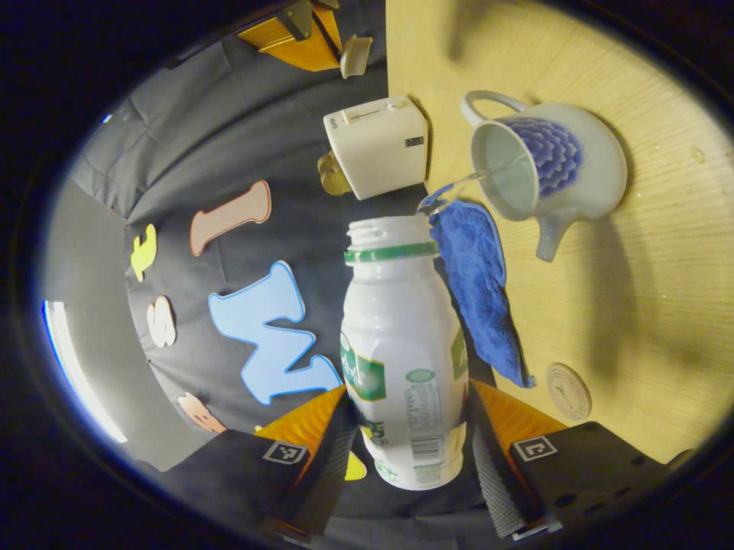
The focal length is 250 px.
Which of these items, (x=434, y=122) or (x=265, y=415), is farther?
(x=265, y=415)

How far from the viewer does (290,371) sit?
57.1cm

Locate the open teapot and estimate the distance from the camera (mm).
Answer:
(545, 172), 71 mm

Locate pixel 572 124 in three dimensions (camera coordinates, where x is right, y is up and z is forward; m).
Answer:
(0.091, 0.083, 0.061)

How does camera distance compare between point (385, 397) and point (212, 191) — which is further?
point (212, 191)

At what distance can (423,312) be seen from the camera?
88 millimetres

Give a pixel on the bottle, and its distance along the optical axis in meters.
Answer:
[404, 359], 0.084 meters

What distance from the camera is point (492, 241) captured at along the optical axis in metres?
0.298

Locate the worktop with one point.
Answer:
(664, 290)

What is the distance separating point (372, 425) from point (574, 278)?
21.0 cm

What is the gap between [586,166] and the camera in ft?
0.216

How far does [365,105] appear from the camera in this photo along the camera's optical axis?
318 mm

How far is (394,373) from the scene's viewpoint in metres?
0.085

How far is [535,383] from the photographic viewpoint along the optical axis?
0.283 metres

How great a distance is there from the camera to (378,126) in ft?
1.035

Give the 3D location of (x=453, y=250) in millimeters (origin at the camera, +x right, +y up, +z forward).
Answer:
(157, 53, 427)

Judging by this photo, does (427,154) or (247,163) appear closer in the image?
(427,154)

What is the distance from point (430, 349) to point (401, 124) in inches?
14.78

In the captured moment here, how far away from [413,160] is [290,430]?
0.462 m

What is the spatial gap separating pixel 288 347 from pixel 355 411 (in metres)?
0.518
